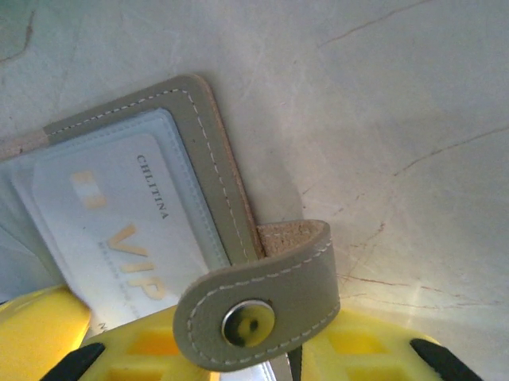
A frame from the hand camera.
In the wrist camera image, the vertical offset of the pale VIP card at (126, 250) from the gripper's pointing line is 0.6 in up.
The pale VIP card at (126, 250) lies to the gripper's left.
